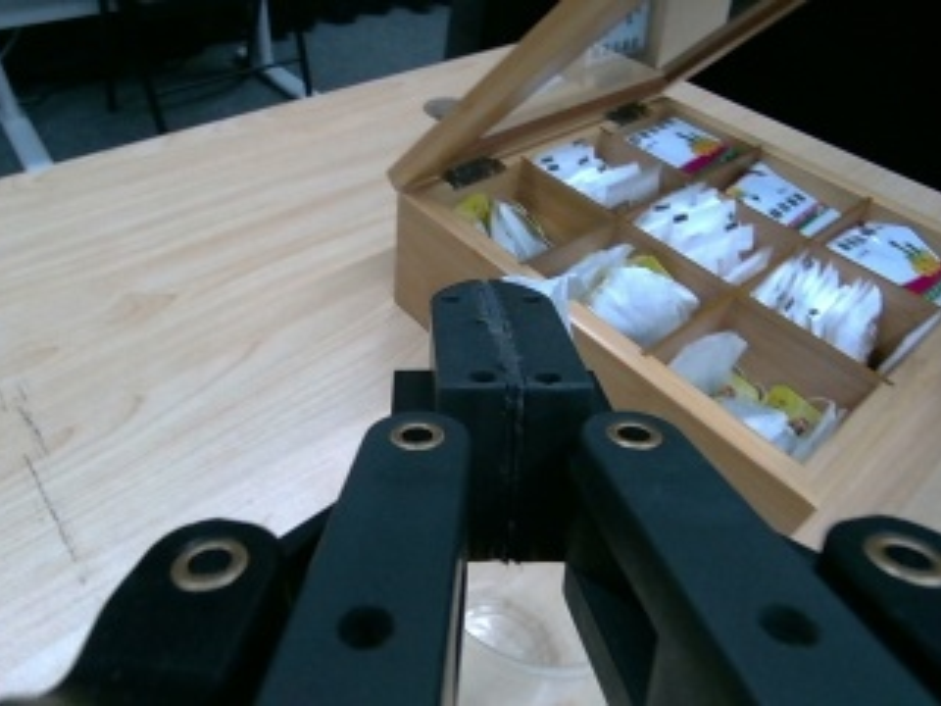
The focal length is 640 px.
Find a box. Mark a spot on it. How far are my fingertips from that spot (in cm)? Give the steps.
Where the fingertips would meet: pixel (469, 325), depth ~ 10.8 cm
Box: pixel (569, 116), depth ~ 36.9 cm
Forward = object depth - fingertip depth = 36.9 - 10.8 = 26.1 cm
Right of the fingertips ~ 6.9 cm
Down from the fingertips ~ -13.3 cm
Total distance = sqrt(forward**2 + right**2 + down**2) = sqrt(26.1**2 + 6.9**2 + (-13.3)**2) = 30.1 cm
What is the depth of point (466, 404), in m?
0.089
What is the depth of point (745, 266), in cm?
31.0
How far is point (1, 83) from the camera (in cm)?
168.1
